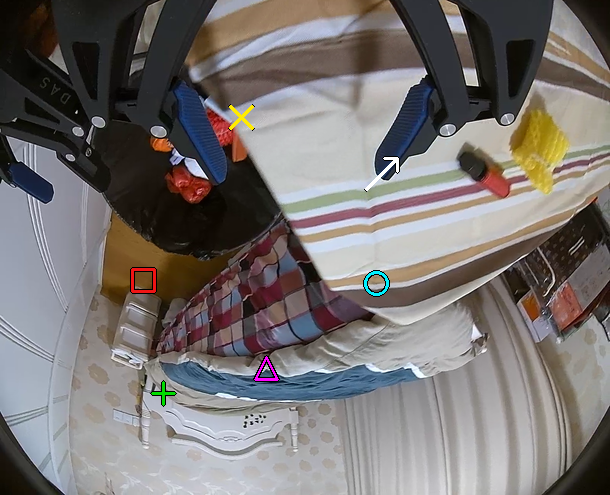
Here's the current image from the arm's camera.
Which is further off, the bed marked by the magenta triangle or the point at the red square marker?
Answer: Farther: the point at the red square marker
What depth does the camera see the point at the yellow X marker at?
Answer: Roughly 130 millimetres.
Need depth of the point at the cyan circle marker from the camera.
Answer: Approximately 278 millimetres.
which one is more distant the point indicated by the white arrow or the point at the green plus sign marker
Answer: That's the point at the green plus sign marker.
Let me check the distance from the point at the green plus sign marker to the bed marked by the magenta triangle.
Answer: I get 1354 millimetres.
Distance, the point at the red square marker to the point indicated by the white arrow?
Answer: 1731 millimetres
